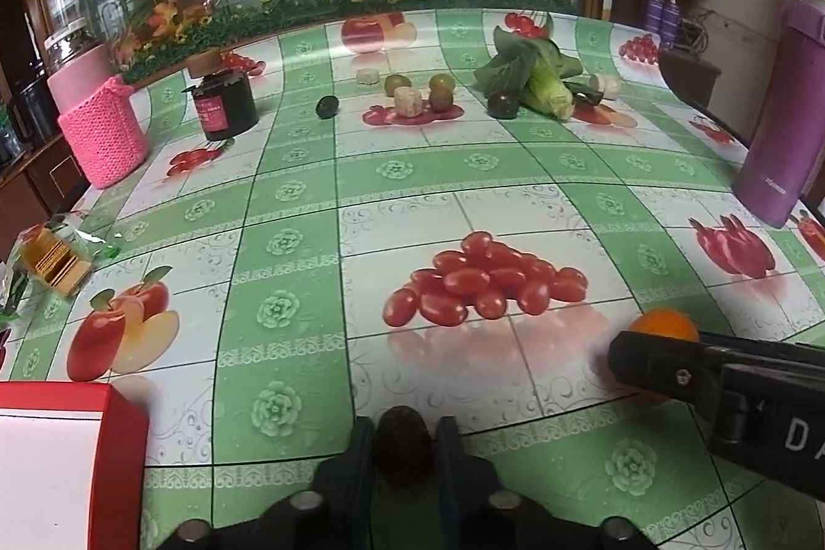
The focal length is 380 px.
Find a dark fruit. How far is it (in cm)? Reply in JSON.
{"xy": [404, 448], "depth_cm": 11.4}
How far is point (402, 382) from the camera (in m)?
0.14
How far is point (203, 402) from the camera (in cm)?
13.8
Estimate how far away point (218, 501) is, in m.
0.11
